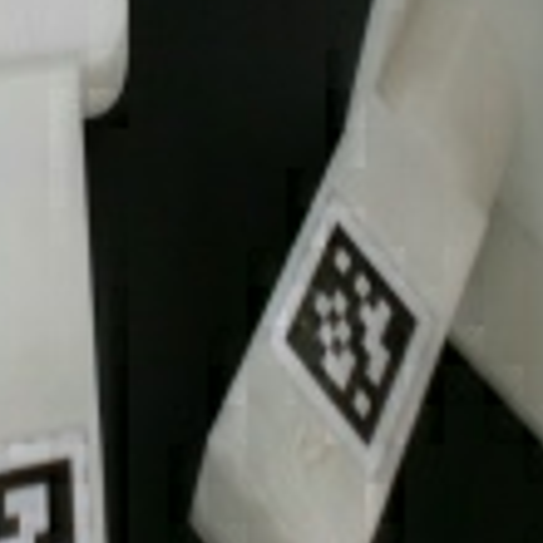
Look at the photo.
Q1. Give the depth of the spot at (56, 150) relative to the camera. Measure in meters. Answer in JSON.
A1. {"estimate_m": 0.162}

Q2. Give the depth of the spot at (530, 17) relative to the camera. Measure in meters. Answer in JSON.
A2. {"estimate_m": 0.175}

Q3. Give the depth of the spot at (209, 130) relative to the camera. Measure in meters. Answer in JSON.
A3. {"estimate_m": 0.202}

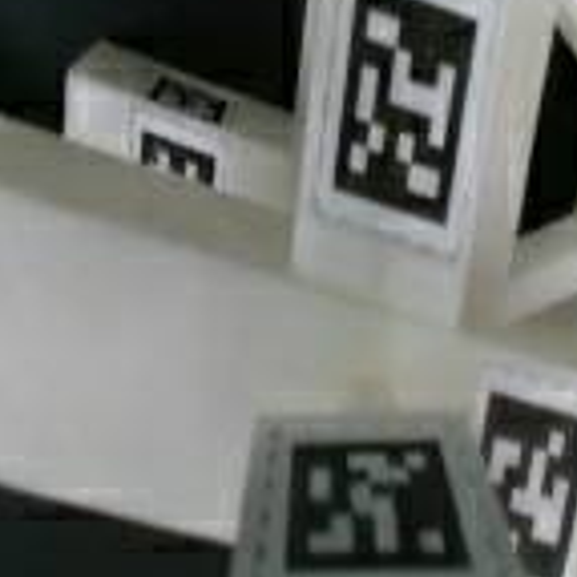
Q4. Give the depth of the spot at (30, 272) relative to the camera. Measure in meters. Answer in JSON.
A4. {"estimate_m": 0.107}

Q5. Give the depth of the spot at (389, 46) relative to the camera. Measure in meters. Answer in JSON.
A5. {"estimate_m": 0.104}

Q6. Give the depth of the spot at (272, 50) relative to the camera. Measure in meters. Answer in JSON.
A6. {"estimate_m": 0.199}

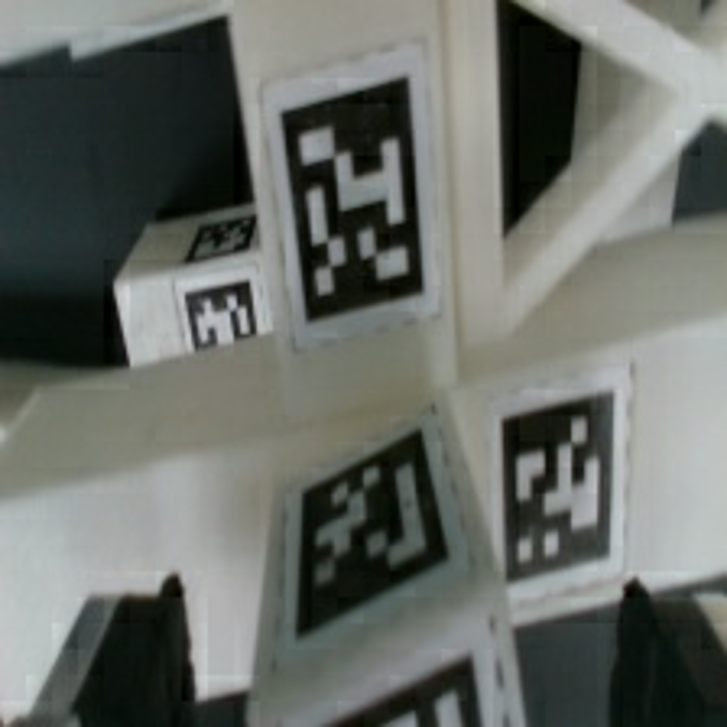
Q7. Give the depth of the spot at (189, 60) relative to the camera. Measure in meters. Answer in JSON.
A7. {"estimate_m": 0.171}

Q8. Give the depth of the spot at (296, 254) relative to the camera. Measure in meters. Answer in JSON.
A8. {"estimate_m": 0.087}

Q9. Give the depth of the spot at (400, 238) relative to the camera. Measure in meters. Answer in JSON.
A9. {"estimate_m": 0.088}

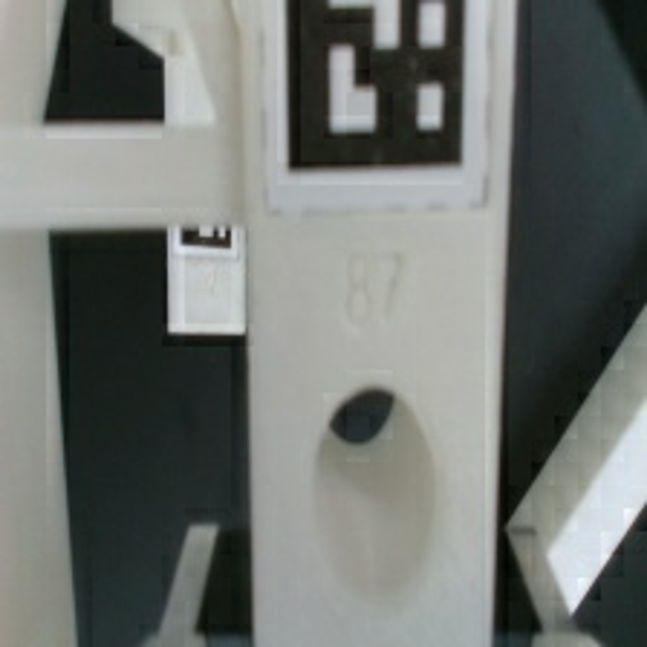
Q10. Give the depth of the spot at (587, 281) relative to the camera. Measure in meters. Answer in JSON.
A10. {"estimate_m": 0.215}

Q11. Give the depth of the spot at (521, 486) relative to the camera. Measure in meters. Answer in JSON.
A11. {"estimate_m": 0.225}

Q12. Give the depth of the spot at (573, 385) relative to the camera. Measure in meters. Answer in JSON.
A12. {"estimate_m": 0.220}

